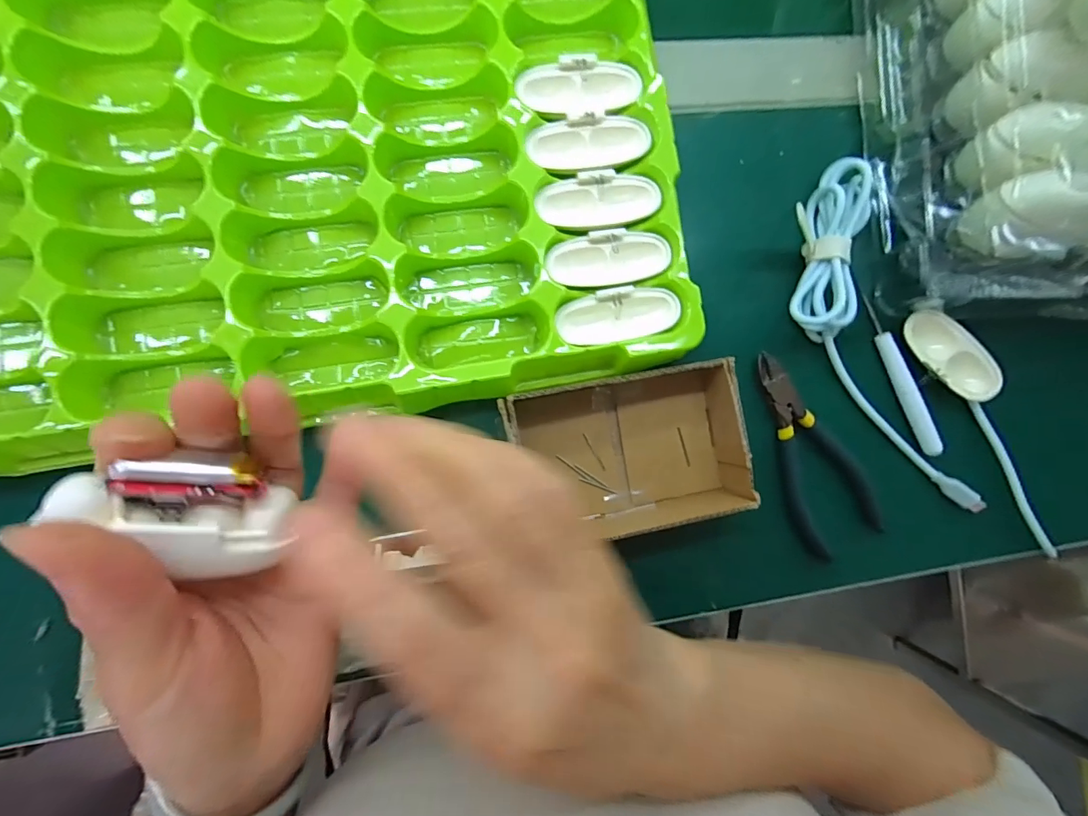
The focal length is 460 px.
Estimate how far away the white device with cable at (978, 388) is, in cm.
28.3
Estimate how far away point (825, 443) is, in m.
0.267
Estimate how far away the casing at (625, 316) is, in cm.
24.8
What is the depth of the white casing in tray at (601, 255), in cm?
24.7
